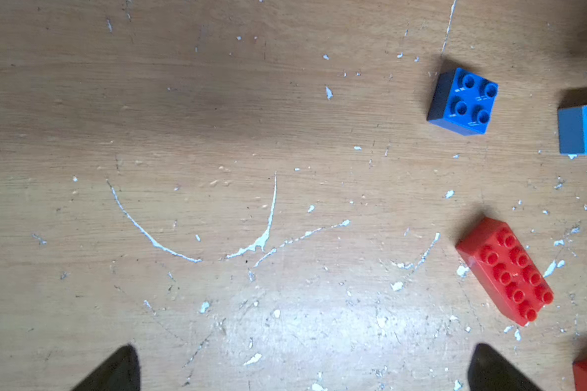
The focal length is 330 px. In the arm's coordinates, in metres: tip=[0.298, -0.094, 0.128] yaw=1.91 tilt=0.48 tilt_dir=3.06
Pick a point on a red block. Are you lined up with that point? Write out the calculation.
Red block: at (492, 253)
Going straight down, the gripper lands at: (252, 245)
Error right in the image ≈ 0.156 m
Error up in the image ≈ -0.007 m
Image right, in the arm's axes = (cos(yaw), sin(yaw)) = (cos(1.91), sin(1.91)) = (-0.333, 0.943)
Image up, in the arm's axes = (-sin(yaw), cos(yaw)) = (-0.943, -0.333)
Move = error right · image right + error up · image up = 0.156 · (-0.333, 0.943) + (-0.007) · (-0.943, -0.333) = (-0.045, 0.149) m
New position = tip + move = (0.298, -0.094) + (-0.045, 0.149) = (0.253, 0.055) m
Length of the move = √((-0.045)² + 0.149²) = 0.156 m
Lined up (within 0.02 m)? 0.156 ≥ 0.02, so no
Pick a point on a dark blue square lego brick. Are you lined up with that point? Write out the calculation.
Dark blue square lego brick: at (462, 104)
Going straight down, the gripper lands at: (252, 245)
Error right in the image ≈ 0.131 m
Error up in the image ≈ 0.084 m
Image right, in the arm's axes = (cos(yaw), sin(yaw)) = (cos(1.91), sin(1.91)) = (-0.333, 0.943)
Image up, in the arm's axes = (-sin(yaw), cos(yaw)) = (-0.943, -0.333)
Move = error right · image right + error up · image up = 0.131 · (-0.333, 0.943) + 0.084 · (-0.943, -0.333) = (-0.123, 0.096) m
New position = tip + move = (0.298, -0.094) + (-0.123, 0.096) = (0.175, 0.002) m
Length of the move = √((-0.123)² + 0.096²) = 0.156 m
Lined up (within 0.02 m)? 0.156 ≥ 0.02, so no
